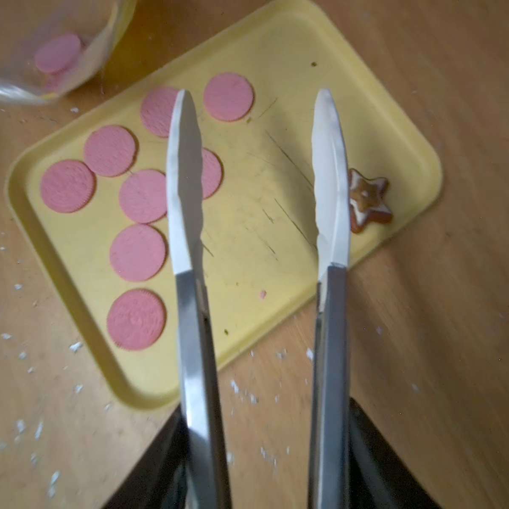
Robot self-check: advance 400mm in gripper direction; still short of the yellow tray near <288, 65>? no
how far do I still have to push forward to be even with the brown star-shaped biscuit near <367, 200>
[millimetres] Number only. 156
In the image seen by the wrist camera, must the arm shift upward or downward to aim at the brown star-shaped biscuit near <367, 200>? up
Hey, is the hand aimed at the yellow tray near <288, 65> to within about 50mm? no
Would you say the brown star-shaped biscuit near <367, 200> is left or right of the gripper? right
